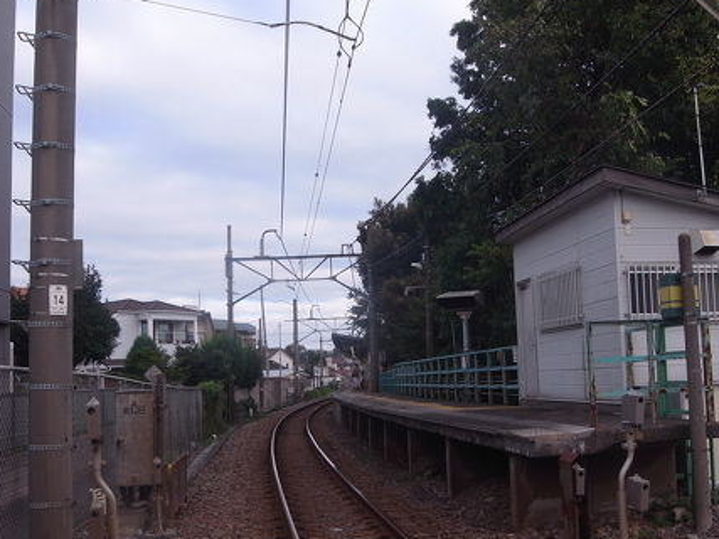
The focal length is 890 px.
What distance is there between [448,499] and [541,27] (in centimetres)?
1216

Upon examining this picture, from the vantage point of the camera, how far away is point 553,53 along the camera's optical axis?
20.3m

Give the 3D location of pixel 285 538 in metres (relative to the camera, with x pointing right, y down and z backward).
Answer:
(-0.85, 3.11, -10.26)

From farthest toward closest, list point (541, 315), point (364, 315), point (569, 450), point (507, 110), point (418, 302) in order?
point (364, 315)
point (418, 302)
point (507, 110)
point (541, 315)
point (569, 450)

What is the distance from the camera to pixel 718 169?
19338mm

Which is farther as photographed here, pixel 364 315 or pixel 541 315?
pixel 364 315

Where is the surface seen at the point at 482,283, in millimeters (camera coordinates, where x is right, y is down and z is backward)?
(3325, 389, -23910)

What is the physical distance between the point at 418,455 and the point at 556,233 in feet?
15.8

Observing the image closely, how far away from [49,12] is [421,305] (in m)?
30.2

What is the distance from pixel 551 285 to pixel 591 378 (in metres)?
4.44

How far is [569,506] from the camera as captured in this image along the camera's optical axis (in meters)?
8.05

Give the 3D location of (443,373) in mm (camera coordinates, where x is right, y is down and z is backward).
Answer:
(2023, 2484, -21196)

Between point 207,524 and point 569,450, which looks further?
point 207,524

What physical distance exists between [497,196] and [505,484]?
14.7 m

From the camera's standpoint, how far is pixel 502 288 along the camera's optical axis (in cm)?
2352

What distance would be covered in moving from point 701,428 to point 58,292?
600cm

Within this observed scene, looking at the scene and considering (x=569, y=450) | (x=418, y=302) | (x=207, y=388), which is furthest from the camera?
(x=418, y=302)

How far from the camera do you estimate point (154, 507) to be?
419 inches

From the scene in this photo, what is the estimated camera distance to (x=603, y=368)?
12.0m

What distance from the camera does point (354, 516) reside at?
11951mm

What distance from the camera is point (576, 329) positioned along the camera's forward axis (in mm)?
12672

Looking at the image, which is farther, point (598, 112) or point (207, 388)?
point (207, 388)

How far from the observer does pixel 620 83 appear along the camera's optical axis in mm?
21732
